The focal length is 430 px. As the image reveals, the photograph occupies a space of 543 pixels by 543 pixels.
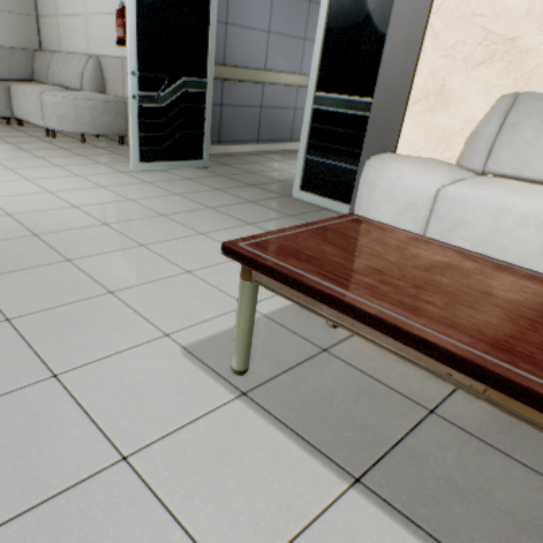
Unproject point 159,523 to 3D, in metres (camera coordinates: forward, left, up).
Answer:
(1.05, 0.29, -0.66)

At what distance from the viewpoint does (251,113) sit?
6.81 meters

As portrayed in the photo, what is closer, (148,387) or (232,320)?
(148,387)

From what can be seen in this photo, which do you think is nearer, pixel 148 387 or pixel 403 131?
pixel 148 387

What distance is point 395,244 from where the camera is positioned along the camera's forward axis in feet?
5.53

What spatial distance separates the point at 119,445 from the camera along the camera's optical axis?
4.15 feet

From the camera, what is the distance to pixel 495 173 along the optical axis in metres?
2.93

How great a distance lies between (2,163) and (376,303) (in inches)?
185

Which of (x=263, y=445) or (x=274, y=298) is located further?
(x=274, y=298)

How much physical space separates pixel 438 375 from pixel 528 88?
8.69ft

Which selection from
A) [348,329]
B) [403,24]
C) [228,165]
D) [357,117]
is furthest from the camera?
[228,165]

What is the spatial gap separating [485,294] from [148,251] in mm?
2009

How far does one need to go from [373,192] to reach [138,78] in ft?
9.62

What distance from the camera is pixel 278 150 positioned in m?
7.49

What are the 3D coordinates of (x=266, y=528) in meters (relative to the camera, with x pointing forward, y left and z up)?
(1.08, 0.02, -0.68)

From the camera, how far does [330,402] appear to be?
160 cm

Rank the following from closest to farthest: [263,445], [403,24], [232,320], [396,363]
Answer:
[263,445] → [396,363] → [232,320] → [403,24]

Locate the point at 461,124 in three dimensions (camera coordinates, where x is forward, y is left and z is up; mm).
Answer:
(3306, -1334, 1023)

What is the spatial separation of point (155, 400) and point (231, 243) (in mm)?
618

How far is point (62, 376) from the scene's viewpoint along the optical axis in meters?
1.52

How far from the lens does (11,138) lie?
19.4 ft

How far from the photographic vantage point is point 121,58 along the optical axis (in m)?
6.07

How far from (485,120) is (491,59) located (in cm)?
44
